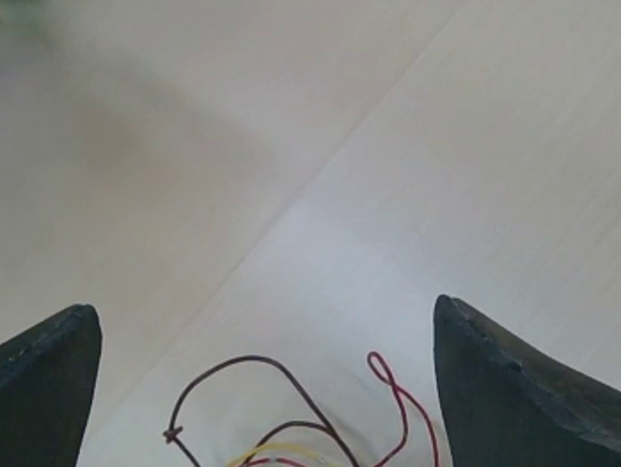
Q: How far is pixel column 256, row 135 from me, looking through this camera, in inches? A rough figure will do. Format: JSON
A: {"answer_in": 13}
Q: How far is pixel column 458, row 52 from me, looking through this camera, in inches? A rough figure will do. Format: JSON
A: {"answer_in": 12}
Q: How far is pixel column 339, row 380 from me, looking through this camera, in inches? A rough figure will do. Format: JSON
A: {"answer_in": 11}
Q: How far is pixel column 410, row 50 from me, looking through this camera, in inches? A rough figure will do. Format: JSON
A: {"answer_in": 13}
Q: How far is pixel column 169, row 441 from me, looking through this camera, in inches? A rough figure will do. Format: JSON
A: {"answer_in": 11}
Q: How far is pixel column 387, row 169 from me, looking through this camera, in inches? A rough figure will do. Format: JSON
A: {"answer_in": 12}
